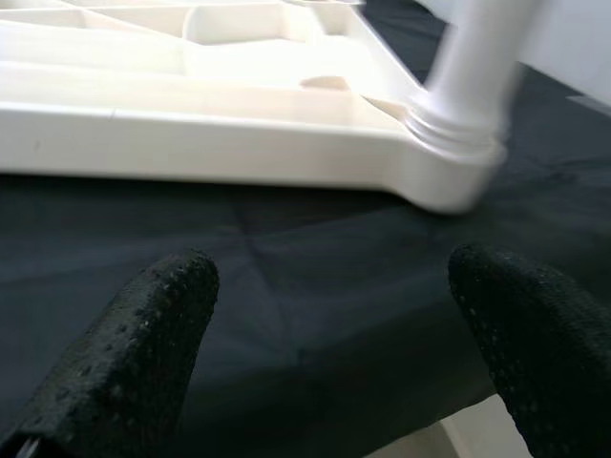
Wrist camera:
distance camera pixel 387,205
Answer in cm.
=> about 21.6 centimetres
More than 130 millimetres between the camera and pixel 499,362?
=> no
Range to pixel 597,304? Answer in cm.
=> about 6.6 centimetres
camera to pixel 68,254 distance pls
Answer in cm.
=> about 16.6 centimetres
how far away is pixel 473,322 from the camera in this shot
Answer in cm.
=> about 9.2 centimetres
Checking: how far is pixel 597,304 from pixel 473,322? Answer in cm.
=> about 2.9 centimetres
